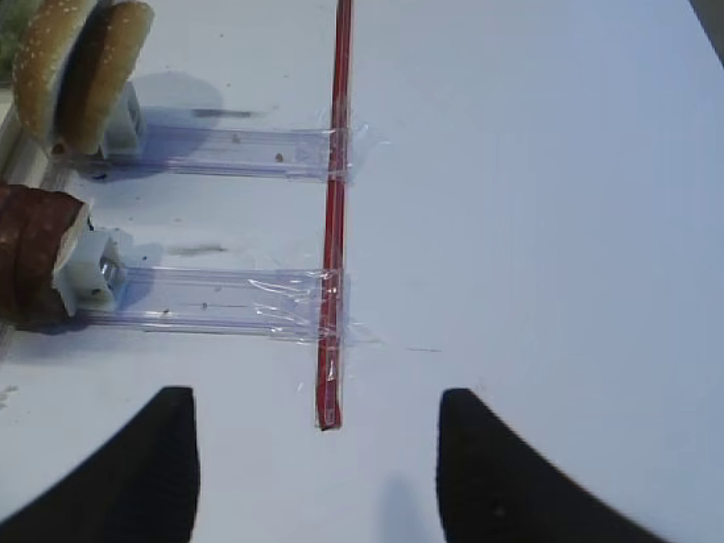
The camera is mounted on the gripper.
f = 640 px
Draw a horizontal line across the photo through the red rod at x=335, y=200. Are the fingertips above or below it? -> The fingertips appear below the red rod at x=335, y=200 in the photo.
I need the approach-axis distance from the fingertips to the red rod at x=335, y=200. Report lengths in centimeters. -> Roughly 24.7 cm.
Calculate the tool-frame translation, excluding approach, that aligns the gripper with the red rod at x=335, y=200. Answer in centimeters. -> Move 1.1 cm right and 2.7 cm down.
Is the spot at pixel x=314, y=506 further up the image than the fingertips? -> No.
